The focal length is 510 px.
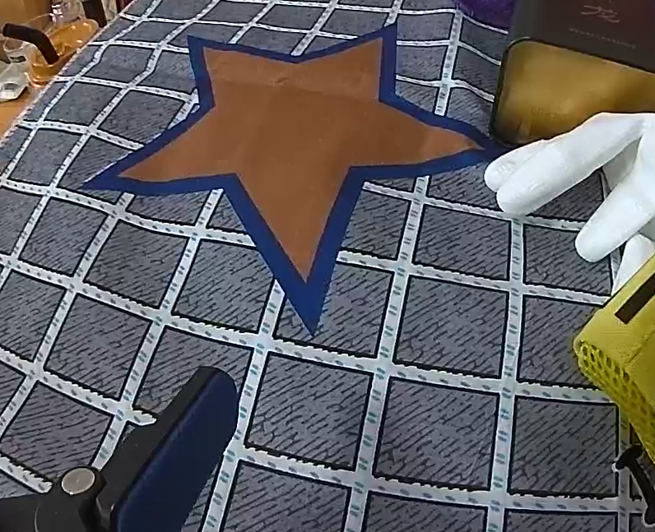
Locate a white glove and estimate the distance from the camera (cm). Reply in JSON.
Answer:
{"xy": [622, 168], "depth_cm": 18.2}

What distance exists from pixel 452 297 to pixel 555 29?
12.1 cm

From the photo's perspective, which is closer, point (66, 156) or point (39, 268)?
point (39, 268)

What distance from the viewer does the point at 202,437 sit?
10.0 cm

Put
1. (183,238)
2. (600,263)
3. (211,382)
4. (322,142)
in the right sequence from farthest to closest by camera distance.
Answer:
(322,142) → (183,238) → (600,263) → (211,382)

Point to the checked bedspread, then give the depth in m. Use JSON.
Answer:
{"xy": [374, 397], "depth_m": 0.164}

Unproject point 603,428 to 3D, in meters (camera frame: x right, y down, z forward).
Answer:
(0.090, 0.058, 0.147)

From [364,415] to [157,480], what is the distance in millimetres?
91

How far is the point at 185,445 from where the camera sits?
9.3 centimetres

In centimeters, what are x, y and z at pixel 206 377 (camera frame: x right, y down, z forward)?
(-2.7, 2.4, 10.7)

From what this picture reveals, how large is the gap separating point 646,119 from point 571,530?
0.510ft

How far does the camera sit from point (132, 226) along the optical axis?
20.9cm

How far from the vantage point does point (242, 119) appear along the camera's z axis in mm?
241

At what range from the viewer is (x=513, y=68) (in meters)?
0.191

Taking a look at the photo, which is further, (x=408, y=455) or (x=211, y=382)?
(x=408, y=455)

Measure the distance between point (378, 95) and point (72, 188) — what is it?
0.160 meters

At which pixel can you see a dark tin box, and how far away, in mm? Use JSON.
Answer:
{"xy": [582, 52], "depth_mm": 171}

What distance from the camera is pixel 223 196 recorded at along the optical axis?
0.215 metres

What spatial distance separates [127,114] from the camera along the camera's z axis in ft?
0.811

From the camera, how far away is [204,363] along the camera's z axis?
17.5 centimetres
